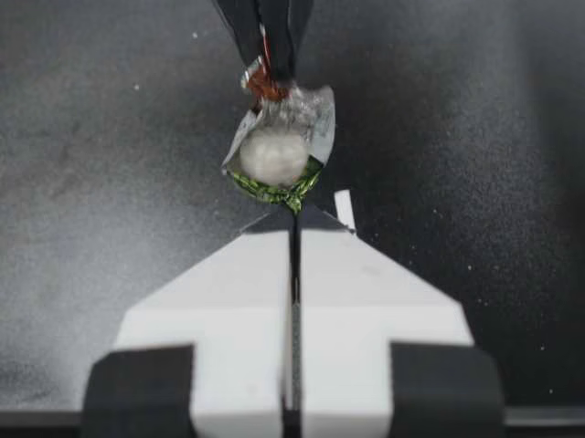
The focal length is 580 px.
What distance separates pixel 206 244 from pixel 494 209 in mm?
177

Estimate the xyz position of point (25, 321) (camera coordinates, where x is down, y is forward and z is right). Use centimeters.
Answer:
(6.1, 37.5, -17.0)

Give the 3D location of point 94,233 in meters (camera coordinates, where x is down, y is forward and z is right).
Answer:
(0.004, 0.385, -0.129)

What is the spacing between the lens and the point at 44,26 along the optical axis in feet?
1.477

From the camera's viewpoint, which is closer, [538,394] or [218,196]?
[538,394]

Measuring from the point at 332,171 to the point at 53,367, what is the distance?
21.3 centimetres

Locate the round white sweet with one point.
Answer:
(271, 155)

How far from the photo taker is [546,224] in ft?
1.096

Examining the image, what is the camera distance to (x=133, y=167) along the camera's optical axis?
0.395 metres

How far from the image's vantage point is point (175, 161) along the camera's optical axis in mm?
390

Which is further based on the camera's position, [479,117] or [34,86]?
[34,86]

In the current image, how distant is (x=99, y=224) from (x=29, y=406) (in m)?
0.121

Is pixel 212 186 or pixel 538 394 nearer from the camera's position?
pixel 538 394

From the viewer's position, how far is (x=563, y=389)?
30.6 centimetres

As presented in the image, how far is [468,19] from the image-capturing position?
0.386 m

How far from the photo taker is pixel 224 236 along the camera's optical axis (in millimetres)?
367

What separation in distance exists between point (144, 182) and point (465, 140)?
209mm

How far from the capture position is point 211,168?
384 millimetres
